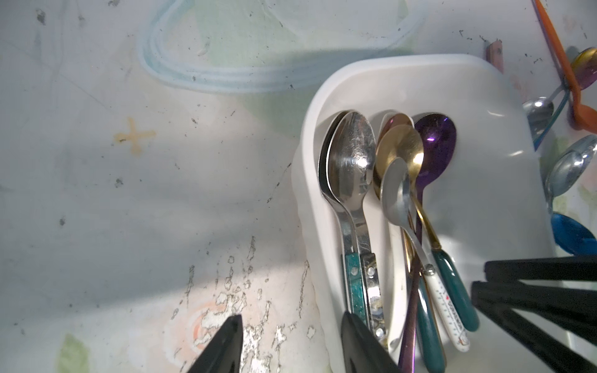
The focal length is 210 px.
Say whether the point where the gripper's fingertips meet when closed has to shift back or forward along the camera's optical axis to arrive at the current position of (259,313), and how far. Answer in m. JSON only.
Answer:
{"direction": "forward", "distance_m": 0.058}

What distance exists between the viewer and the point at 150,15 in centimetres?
14.6

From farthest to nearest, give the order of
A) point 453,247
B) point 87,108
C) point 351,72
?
point 453,247
point 87,108
point 351,72

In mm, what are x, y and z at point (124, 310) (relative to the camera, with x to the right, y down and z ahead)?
(-108, 67, 133)

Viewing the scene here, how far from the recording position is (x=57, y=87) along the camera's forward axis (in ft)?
0.430

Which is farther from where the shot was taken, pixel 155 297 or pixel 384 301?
pixel 384 301

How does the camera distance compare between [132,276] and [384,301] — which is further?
[384,301]

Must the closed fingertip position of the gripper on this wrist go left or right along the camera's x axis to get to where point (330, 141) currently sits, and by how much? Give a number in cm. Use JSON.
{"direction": "right", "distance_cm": 2.5}

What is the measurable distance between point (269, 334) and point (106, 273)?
11.4 cm

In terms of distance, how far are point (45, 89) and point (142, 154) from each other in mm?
65

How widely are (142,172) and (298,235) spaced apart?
11.5 centimetres

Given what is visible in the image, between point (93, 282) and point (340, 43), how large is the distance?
247mm

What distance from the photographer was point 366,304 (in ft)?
0.521

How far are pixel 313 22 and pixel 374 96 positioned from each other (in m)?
0.090

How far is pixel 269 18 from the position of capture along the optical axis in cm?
16.7

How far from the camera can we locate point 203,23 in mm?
154

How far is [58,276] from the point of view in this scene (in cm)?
12.6

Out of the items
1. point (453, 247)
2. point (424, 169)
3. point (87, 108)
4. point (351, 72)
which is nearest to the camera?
point (351, 72)

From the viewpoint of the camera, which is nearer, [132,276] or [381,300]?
[132,276]

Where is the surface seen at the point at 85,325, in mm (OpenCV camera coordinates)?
(-127, 74, 128)

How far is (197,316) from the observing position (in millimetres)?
143

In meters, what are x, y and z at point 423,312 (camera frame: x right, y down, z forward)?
(0.106, 0.087, 0.168)

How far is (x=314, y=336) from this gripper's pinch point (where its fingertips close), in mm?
85

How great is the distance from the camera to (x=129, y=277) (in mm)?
135

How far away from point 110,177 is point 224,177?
0.229ft

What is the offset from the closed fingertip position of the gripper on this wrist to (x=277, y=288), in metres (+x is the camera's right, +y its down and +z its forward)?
(-0.012, 0.014, 0.062)

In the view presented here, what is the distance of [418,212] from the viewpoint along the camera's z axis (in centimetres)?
16.9
